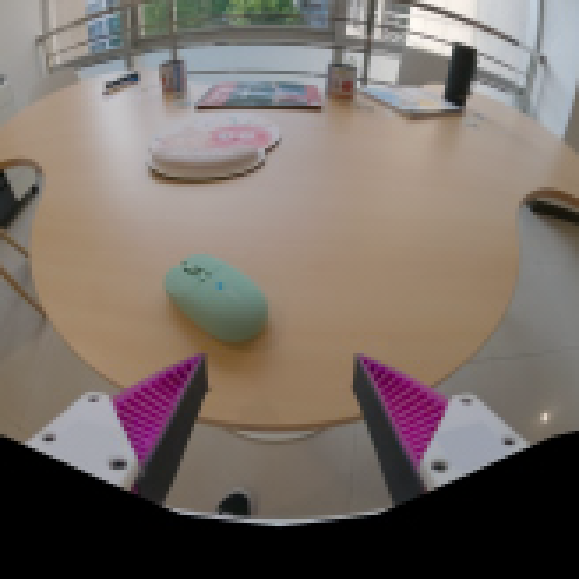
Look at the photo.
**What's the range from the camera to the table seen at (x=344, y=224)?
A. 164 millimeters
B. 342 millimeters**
B

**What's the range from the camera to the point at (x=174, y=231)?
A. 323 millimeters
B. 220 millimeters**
A

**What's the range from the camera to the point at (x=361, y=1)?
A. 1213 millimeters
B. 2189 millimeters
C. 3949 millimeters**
A

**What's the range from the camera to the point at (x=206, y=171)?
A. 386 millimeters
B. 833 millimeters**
A

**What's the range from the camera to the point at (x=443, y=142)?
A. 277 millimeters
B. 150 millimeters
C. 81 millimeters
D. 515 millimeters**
D

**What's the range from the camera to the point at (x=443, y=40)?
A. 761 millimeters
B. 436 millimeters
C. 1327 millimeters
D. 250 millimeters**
C

